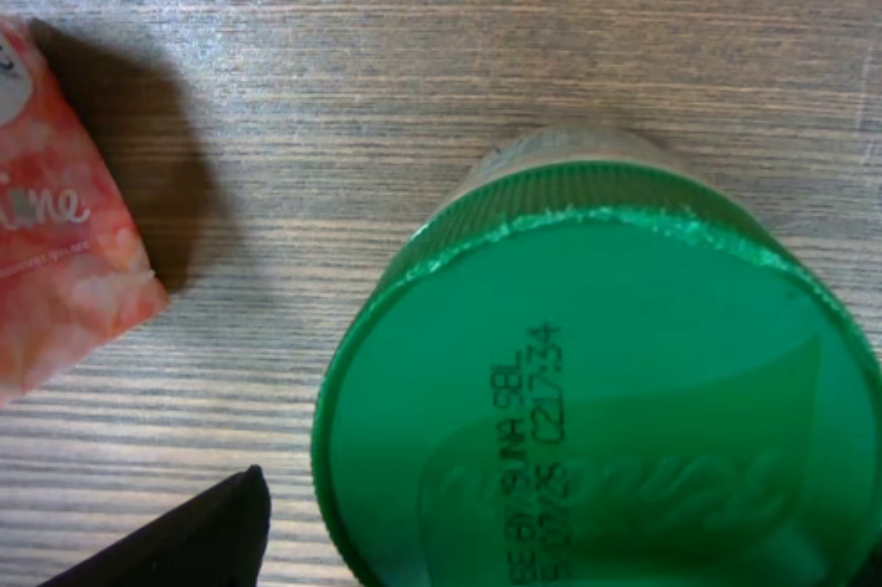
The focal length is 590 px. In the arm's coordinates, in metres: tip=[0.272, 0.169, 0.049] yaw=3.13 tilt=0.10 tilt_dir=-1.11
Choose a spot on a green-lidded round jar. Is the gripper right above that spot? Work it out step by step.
Green-lidded round jar: pixel (607, 434)
Where the gripper would land: (515, 502)
Gap right in the picture ≈ 0.012 m
Gap up in the picture ≈ 0.026 m
Picture right, in the arm's axes = (cos(yaw), sin(yaw)) = (cos(3.13), sin(3.13)) = (-1.000, 0.012)
Picture up, in the arm's axes = (-sin(yaw), cos(yaw)) = (-0.012, -1.000)
Move = gap right * picture right + gap up * picture up = 0.012 * (-1.000, 0.012) + 0.026 * (-0.012, -1.000) = (-0.012, -0.026) m
Goal = tip + move = (0.272, 0.169) + (-0.012, -0.026) = (0.260, 0.143) m
Distance to move = sqrt((-0.012)^2 + (-0.026)^2) = 0.029 m
Lined up (within 0.02 m)? 0.029 >= 0.02, so no
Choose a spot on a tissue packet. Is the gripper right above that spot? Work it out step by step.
Tissue packet: pixel (51, 283)
Where the gripper would land: (515, 502)
Gap right in the picture ≈ -0.098 m
Gap up in the picture ≈ 0.025 m
Picture right, in the arm's axes = (cos(yaw), sin(yaw)) = (cos(3.13), sin(3.13)) = (-1.000, 0.012)
Picture up, in the arm's axes = (-sin(yaw), cos(yaw)) = (-0.012, -1.000)
Move = gap right * picture right + gap up * picture up = -0.098 * (-1.000, 0.012) + 0.025 * (-0.012, -1.000) = (0.098, -0.026) m
Goal = tip + move = (0.272, 0.169) + (0.098, -0.026) = (0.370, 0.143) m
Distance to move = sqrt(0.098^2 + (-0.026)^2) = 0.101 m
Lined up (within 0.02 m)? 0.101 >= 0.02, so no
